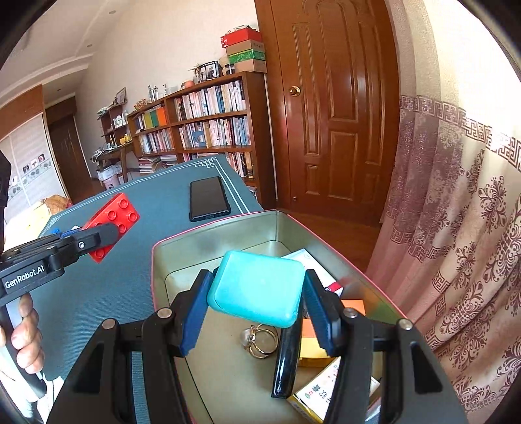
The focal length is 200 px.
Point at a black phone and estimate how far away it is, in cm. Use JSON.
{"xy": [208, 202], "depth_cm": 38.5}
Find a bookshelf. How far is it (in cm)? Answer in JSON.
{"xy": [254, 118], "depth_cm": 113.9}
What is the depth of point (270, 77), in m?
1.076
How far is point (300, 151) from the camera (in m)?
1.300
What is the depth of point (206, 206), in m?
0.375
